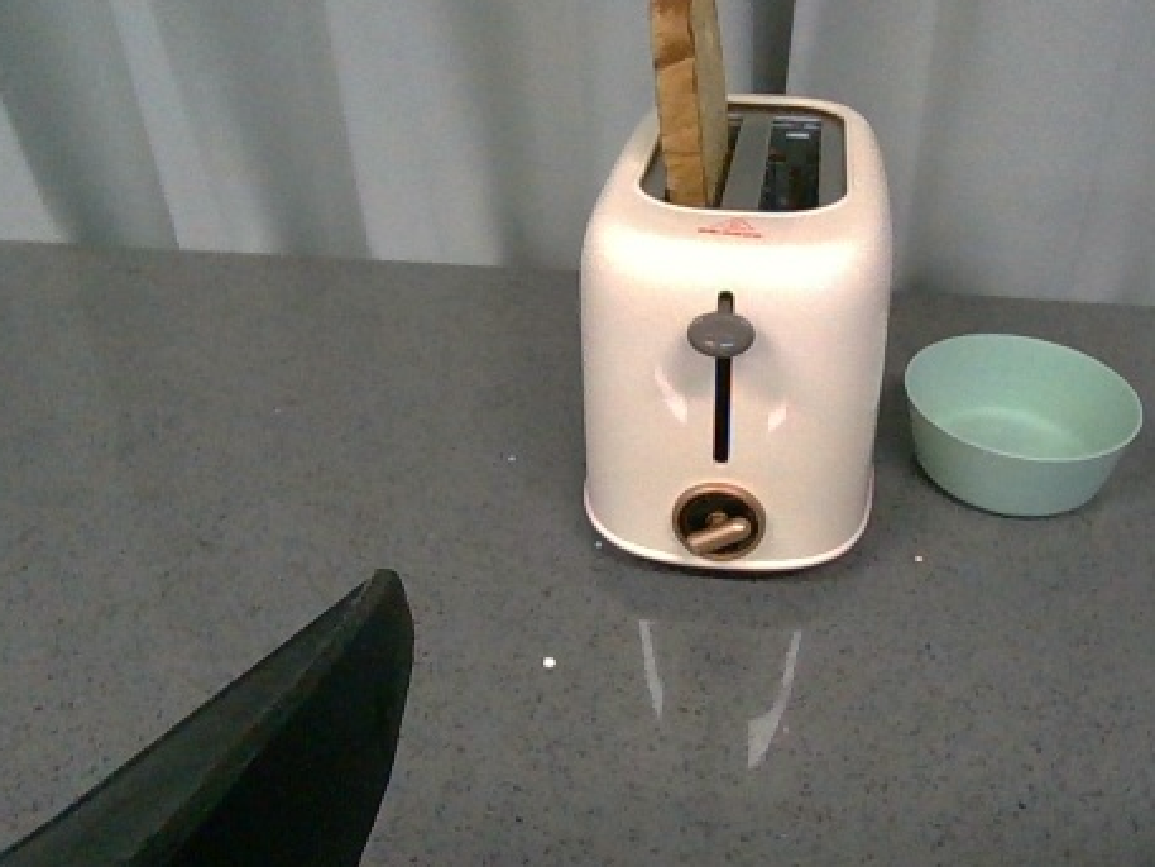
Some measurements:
(1) The pale green bowl width (centimetres)? A rough figure will do. Answer in a sentence.
Solution: A grasp on the pale green bowl requires a jaw opening of about 11 cm.
(2) Seen from the camera, which is farther off, the toaster or the pale green bowl? Answer in a sentence.
Solution: In this photo, of the toaster and the pale green bowl, the more distant one is the pale green bowl.
(3) How wide is the toaster, for grasping purposes (centimetres)? A rough figure will do. Answer in a sentence.
Solution: The physical width of the toaster comes out to 12 cm.
(4) Let me check the distance from the pale green bowl located at (1027, 423) to the toaster located at (734, 317). Answer in centimetres. A rough figure will do. Answer in a sentence.
Solution: The distance from the pale green bowl located at (1027, 423) to the toaster located at (734, 317) is 27 cm.
